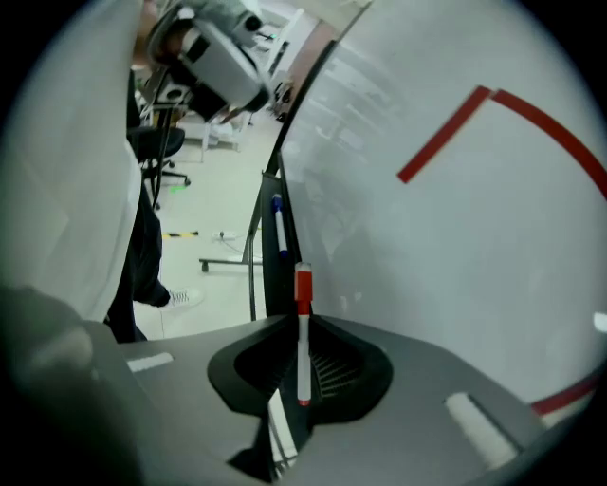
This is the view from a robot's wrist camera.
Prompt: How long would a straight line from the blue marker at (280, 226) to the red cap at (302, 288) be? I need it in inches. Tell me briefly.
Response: Best guess: 4.3 in.

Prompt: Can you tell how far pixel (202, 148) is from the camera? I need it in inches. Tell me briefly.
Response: Looks like 48.4 in.

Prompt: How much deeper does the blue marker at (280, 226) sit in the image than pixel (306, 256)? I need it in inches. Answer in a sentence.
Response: The gap is 1.4 in.

